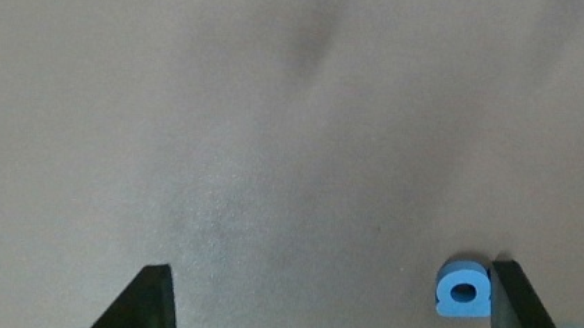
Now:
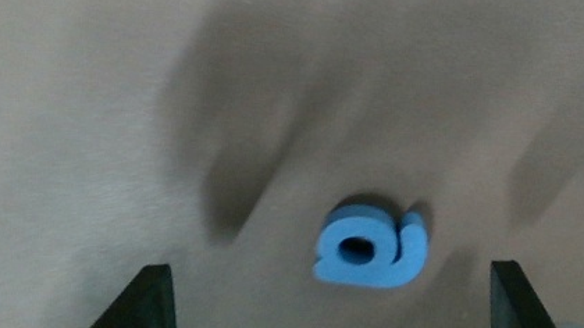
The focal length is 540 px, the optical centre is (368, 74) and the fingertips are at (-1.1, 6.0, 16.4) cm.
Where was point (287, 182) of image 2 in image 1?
[408, 251]
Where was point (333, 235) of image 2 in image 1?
[446, 284]
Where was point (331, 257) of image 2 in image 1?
[447, 299]
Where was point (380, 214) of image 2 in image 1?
[476, 266]
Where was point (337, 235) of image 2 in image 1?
[449, 284]
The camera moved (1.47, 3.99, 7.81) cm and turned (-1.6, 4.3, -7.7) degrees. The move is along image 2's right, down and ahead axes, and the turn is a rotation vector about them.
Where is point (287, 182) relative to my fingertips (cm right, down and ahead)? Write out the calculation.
In image 1: (408, 251)
Lens distortion: small
Corrected for the turn = (408, 251) rotated by (1.6, -4.3, 7.7) degrees = (345, 235)
Shift in x = 345 − 287 = 58 px
Pixels from centre = 345 − 368 = -23 px
Depth = (focal length × move right − pixels from centre × move ahead) / shift = (540 × 1.47 − (-23) × 7.81) / 58 = (793.8 − (-179.63)) / 58 = 973.43 / 58 = 16.8 cm
Right of the camera = (x − centre x) × depth / focal length = (287 − 368) × 16.8 / 540 = -2.5 cm
Down from the camera = (y − centre y) × depth / focal length = (182 − 74) × 16.8 / 540 = 3.4 cm
From the fingertips = (right, down, depth) − fingertips = (-2.5, 3.4, 16.8) − (-1.1, 6.0, 16.4) = (-1.4, -2.6, 0.4) cm
Between the fingers? no
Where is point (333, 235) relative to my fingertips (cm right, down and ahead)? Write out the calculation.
In image 1: (446, 284)
Lens distortion: small
Corrected for the turn = (446, 284) rotated by (1.6, -4.3, 7.7) degrees = (377, 271)
Shift in x = 377 − 333 = 44 px
Pixels from centre = 377 − 368 = 9 px
Depth = (focal length × move right − pixels from centre × move ahead) / shift = (540 × 1.47 − 9 × 7.81) / 44 = (793.8 − 70.29) / 44 = 723.51 / 44 = 16.4 cm
Right of the camera = (x − centre x) × depth / focal length = (333 − 368) × 16.4 / 540 = -1.1 cm
Down from the camera = (y − centre y) × depth / focal length = (235 − 74) × 16.4 / 540 = 4.9 cm
From the fingertips = (right, down, depth) − fingertips = (-1.1, 4.9, 16.4) − (-1.1, 6.0, 16.4) = (0.0, -1.1, 0.0) cm
Between the fingers? maybe
